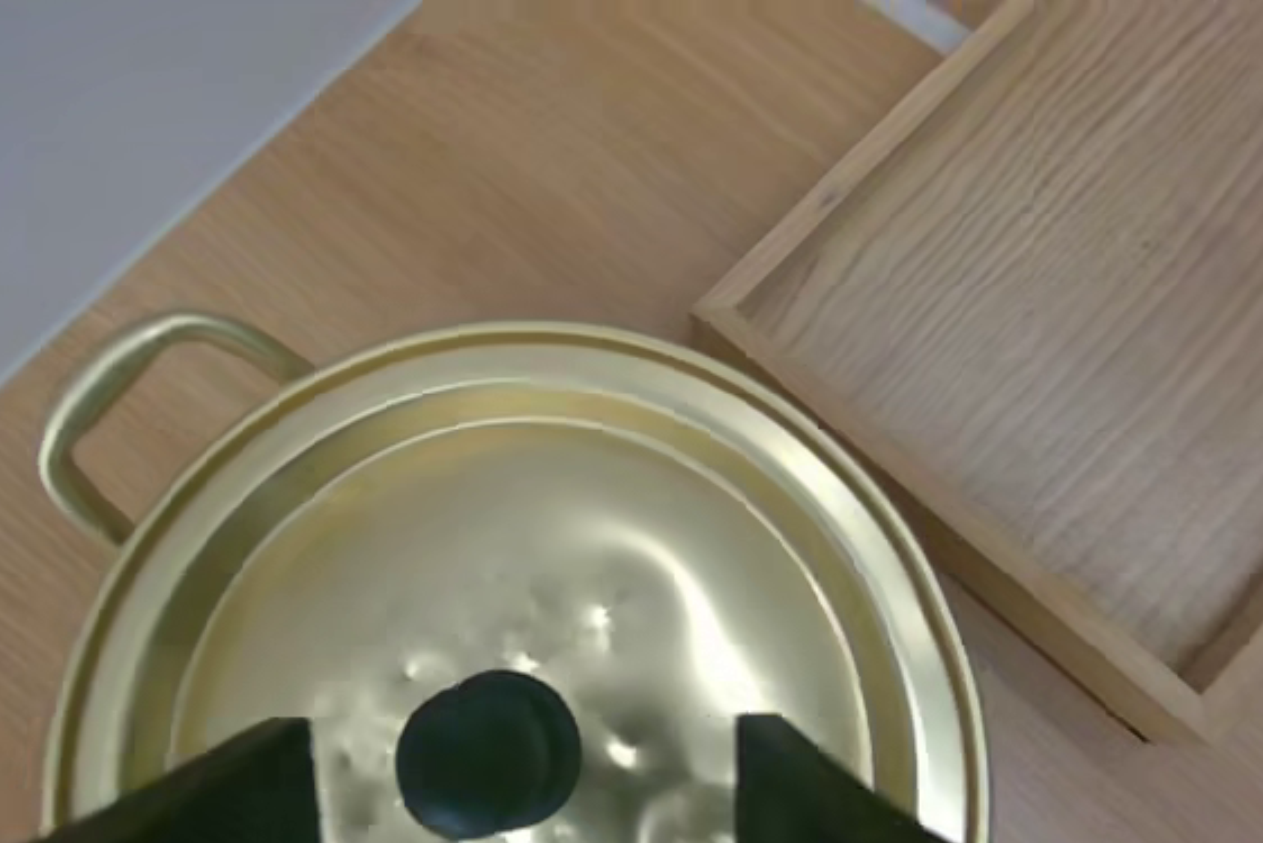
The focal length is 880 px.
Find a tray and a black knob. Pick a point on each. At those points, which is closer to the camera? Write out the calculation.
Tray: pixel (1039, 300), depth ~ 23.7 cm
Black knob: pixel (491, 751), depth ~ 13.4 cm
Compare the depths: 13.4 < 23.7
Closer to the camera: black knob
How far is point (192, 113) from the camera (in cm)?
27.7
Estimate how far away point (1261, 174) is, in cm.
24.0
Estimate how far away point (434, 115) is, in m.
0.271
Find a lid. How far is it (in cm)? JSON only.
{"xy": [580, 509], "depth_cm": 17.0}
